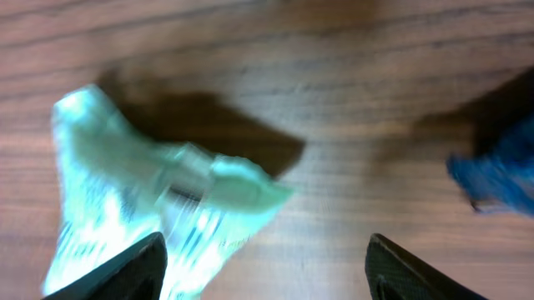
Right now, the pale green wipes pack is 48 mm from the gripper tips.
